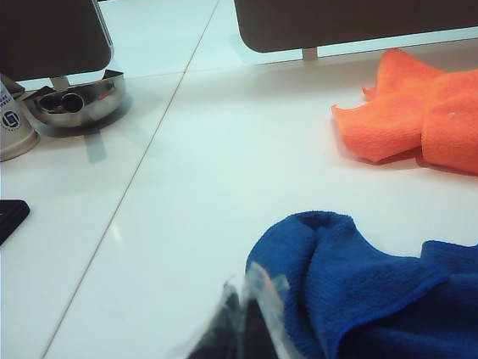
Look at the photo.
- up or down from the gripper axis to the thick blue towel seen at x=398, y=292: down
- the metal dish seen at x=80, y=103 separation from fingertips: 43.8 centimeters
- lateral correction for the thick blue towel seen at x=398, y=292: right: 6.8 centimeters
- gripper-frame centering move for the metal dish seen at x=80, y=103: left: 22.8 centimeters, then down: 8.8 centimeters
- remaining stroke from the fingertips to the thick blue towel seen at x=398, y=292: 7.1 centimeters
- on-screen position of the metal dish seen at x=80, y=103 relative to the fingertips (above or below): above
